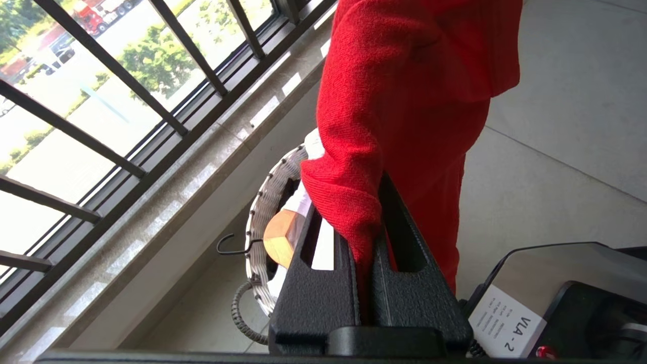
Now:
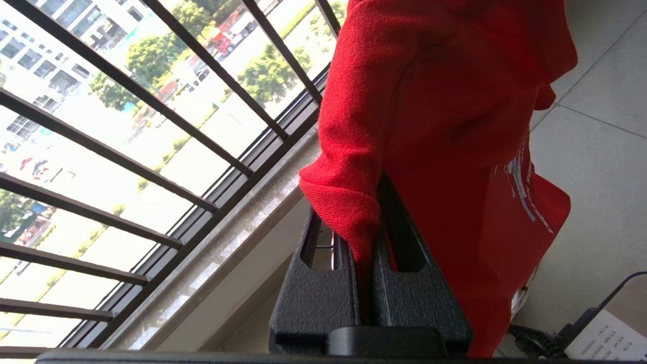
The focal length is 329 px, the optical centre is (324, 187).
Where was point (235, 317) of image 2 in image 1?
[128, 342]
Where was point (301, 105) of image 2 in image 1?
[202, 97]
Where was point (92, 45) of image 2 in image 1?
out of view
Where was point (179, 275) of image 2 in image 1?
[46, 305]
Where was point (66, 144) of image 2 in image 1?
out of view
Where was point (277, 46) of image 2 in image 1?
[171, 27]
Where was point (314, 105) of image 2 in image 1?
[217, 98]
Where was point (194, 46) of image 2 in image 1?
[54, 15]
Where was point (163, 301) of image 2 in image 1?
[22, 342]
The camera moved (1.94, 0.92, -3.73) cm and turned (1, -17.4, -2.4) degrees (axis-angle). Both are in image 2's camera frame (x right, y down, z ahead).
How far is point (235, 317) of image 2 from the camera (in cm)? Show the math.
In image 1: (128, 342)
Lens distortion: small
Corrected for the turn = (128, 342) rotated by (-1, 17.4, 2.4) degrees = (239, 325)
Shift in y = 325 - 317 = 8 px, too small to triangulate
Depth by eye ≈ 100.3 cm
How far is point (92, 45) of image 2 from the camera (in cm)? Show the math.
In image 1: out of view, so can't triangulate
Depth by eye ≈ 52.6 cm
